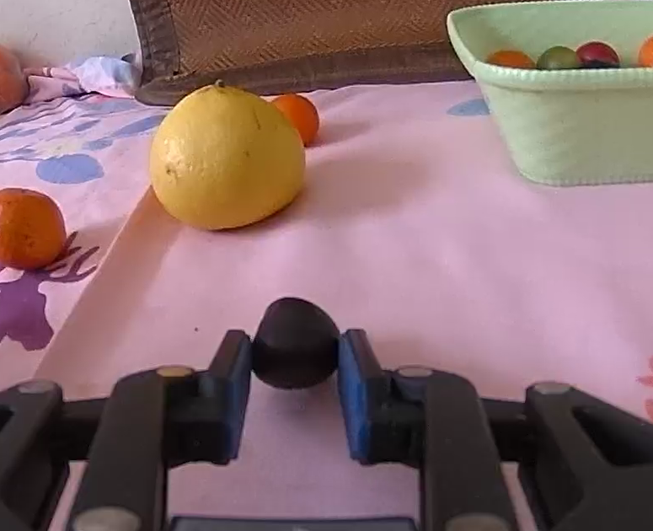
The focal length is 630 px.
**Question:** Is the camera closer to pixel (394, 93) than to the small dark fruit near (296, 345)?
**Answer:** Nope

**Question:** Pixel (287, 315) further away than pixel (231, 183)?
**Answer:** Nope

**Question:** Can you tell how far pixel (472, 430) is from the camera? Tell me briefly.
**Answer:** Approximately 8.4 cm.

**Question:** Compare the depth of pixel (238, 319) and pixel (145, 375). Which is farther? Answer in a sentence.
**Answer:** Pixel (238, 319) is further.

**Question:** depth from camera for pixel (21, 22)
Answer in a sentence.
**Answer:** It's roughly 53.1 cm from the lens.

